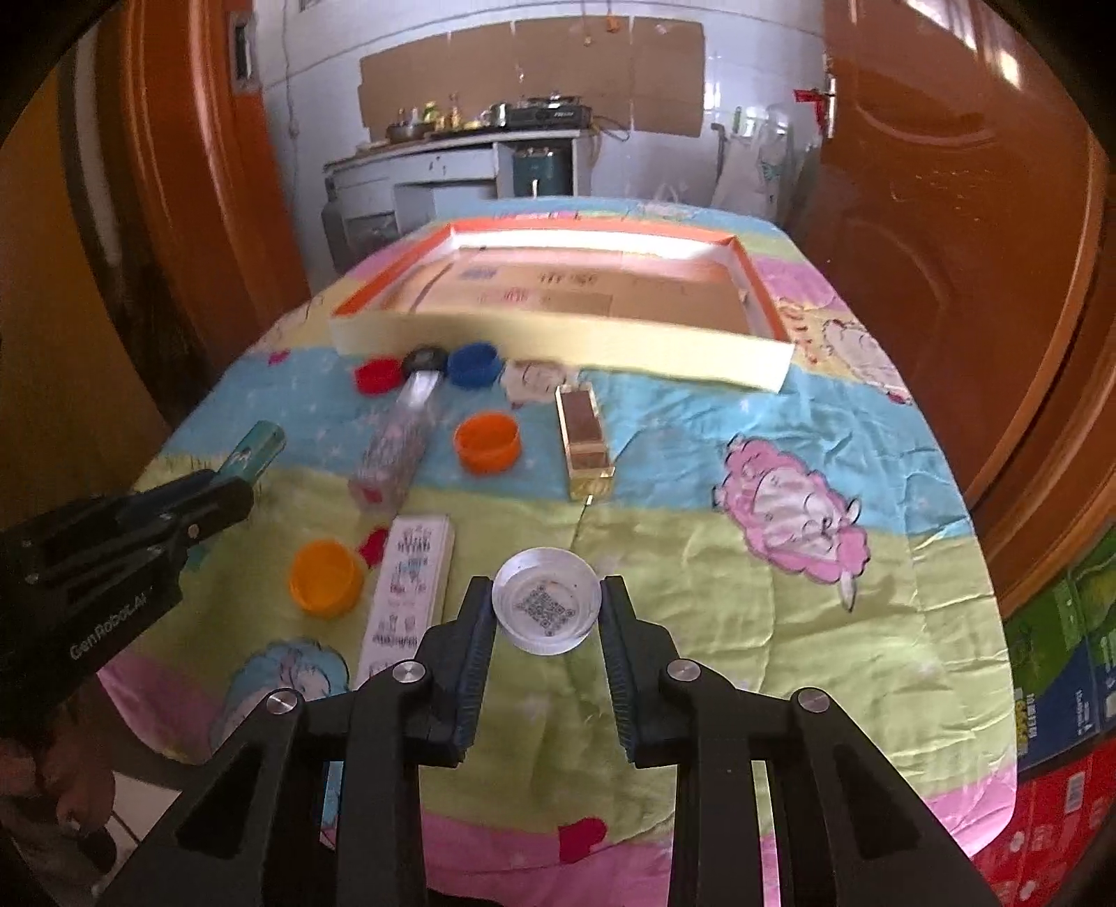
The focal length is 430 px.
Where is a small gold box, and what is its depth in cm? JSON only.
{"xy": [591, 470], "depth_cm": 16.9}
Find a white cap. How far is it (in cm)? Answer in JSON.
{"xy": [544, 590], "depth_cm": 11.8}
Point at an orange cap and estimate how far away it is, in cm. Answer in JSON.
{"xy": [327, 578], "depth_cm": 15.2}
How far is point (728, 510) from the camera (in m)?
0.171
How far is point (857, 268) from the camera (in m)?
0.637
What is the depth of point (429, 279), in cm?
33.7
